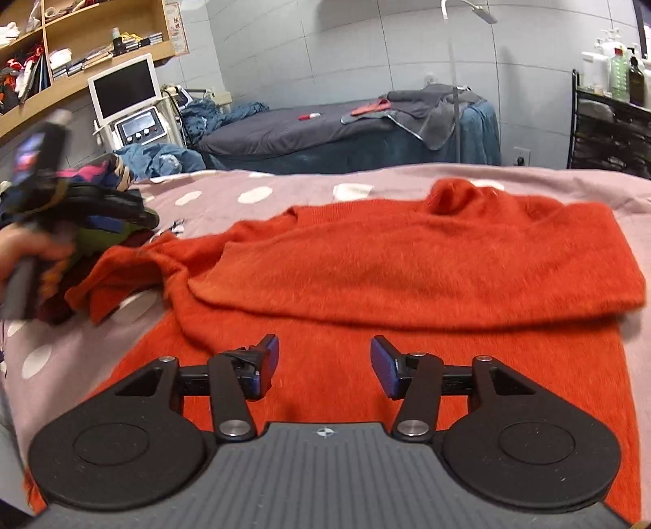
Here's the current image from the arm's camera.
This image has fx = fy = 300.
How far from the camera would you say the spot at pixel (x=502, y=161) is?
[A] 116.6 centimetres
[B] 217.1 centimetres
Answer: A
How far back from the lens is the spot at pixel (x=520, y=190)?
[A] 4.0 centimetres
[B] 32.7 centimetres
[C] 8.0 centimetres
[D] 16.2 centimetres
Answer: B
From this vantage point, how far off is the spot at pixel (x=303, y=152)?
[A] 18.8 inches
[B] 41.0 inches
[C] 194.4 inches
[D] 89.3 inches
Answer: B
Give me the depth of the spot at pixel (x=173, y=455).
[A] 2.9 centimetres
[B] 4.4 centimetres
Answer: B
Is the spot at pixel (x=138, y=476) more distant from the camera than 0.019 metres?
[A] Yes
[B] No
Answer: A
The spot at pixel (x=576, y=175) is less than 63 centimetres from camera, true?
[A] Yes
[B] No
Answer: A
